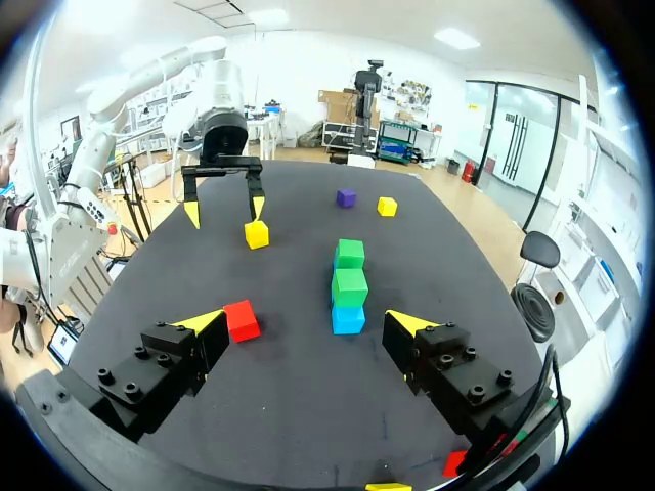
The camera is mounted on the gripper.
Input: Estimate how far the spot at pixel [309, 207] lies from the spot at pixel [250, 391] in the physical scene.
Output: 35.6 centimetres
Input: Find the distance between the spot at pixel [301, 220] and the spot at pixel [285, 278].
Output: 14.7 centimetres
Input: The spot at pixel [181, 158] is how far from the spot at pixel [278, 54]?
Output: 261.9 centimetres
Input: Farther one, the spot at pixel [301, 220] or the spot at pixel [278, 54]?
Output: The spot at pixel [278, 54]
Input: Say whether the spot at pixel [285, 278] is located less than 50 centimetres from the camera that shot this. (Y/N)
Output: Y
